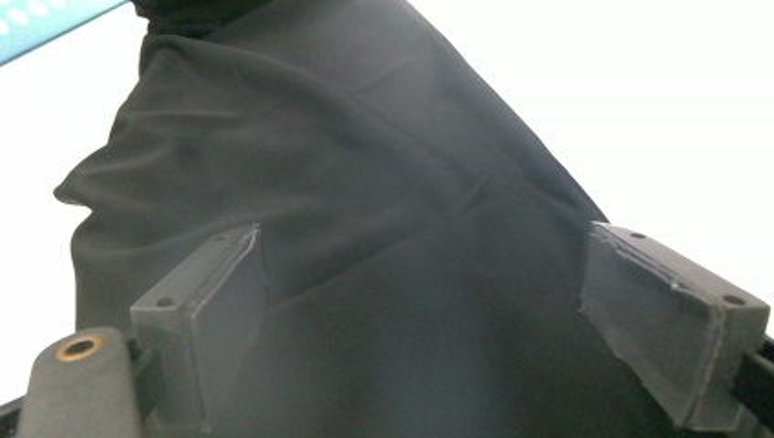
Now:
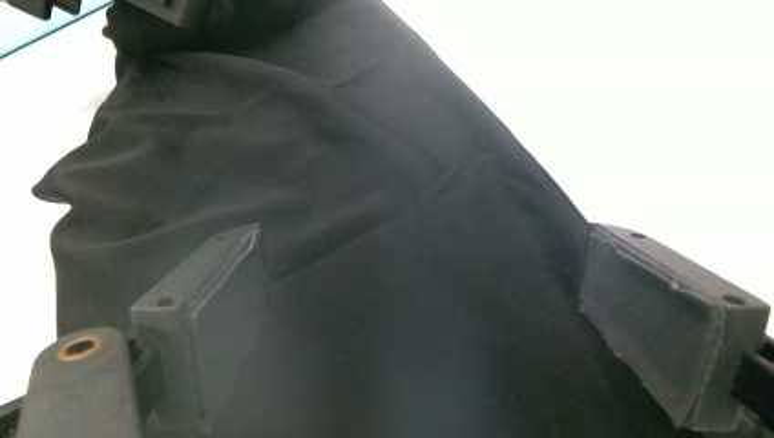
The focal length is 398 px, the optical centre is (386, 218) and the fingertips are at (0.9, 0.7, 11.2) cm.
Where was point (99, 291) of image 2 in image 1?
[118, 299]
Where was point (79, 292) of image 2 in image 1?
[98, 300]
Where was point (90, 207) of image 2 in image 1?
[109, 211]
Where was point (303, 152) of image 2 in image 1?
[324, 158]
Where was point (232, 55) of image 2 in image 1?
[252, 52]
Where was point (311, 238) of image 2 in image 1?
[326, 248]
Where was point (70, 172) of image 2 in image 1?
[90, 174]
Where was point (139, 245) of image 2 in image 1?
[158, 252]
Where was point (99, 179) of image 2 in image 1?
[118, 183]
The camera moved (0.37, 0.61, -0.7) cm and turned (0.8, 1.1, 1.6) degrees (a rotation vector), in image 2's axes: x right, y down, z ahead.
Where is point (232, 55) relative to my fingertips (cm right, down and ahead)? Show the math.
Same point in image 1: (252, 52)
Lens distortion: small
Corrected for the turn = (252, 52) rotated by (-0.8, -1.1, -1.6) degrees = (240, 61)
Disparity in x = 240 - 232 = 8 px, too small to triangulate
Depth ≈ 22.5 cm
Right of the camera = (x - centre x) · depth / focal length = (232 - 386) · 22.5 / 398 = -8.7 cm
Down from the camera = (y - centre y) · depth / focal length = (55 - 218) · 22.5 / 398 = -9.2 cm
Offset = (right, down, depth) - fingertips = (-8.7, -9.2, 22.5) - (0.9, 0.7, 11.2) = (-9.6, -9.9, 11.3) cm
Would closing now pinch that exact spot? no
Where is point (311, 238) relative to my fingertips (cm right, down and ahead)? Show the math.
Same point in image 1: (326, 248)
Lens distortion: small
Corrected for the turn = (326, 248) rotated by (-0.8, -1.1, -1.6) degrees = (319, 255)
Disparity in y = 255 - 238 = 17 px
Pixels from centre = 255 - 218 = 37 px
Depth = (focal length · move down - pixels from centre · move ahead) / disparity = (398 · 0.61 - 37 · (-0.7)) / 17 = (242.78 - (-25.9)) / 17 = 268.68 / 17 = 15.8 cm
Right of the camera = (x - centre x) · depth / focal length = (311 - 386) · 15.8 / 398 = -3.0 cm
Down from the camera = (y - centre y) · depth / focal length = (238 - 218) · 15.8 / 398 = 0.8 cm
Offset = (right, down, depth) - fingertips = (-3.0, 0.8, 15.8) - (0.9, 0.7, 11.2) = (-3.9, 0.1, 4.6) cm
Would closing now pinch that exact spot? no
